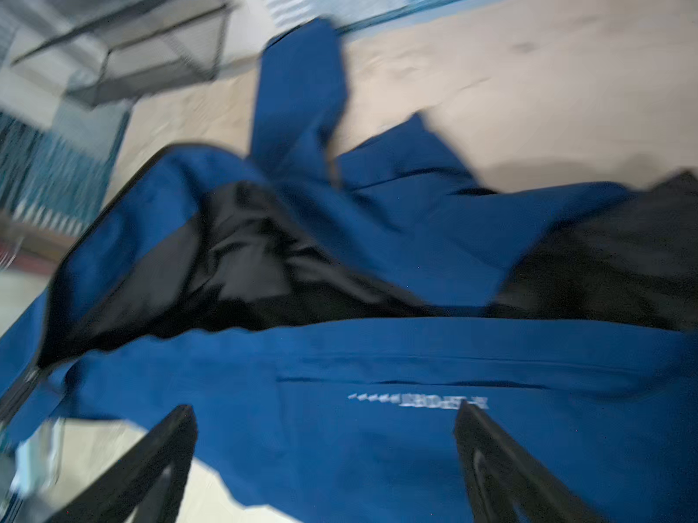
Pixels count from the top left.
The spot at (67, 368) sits 9.9 inches from the camera.
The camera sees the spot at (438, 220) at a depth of 10.8 inches.
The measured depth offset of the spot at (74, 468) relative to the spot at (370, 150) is 3.0 inches.
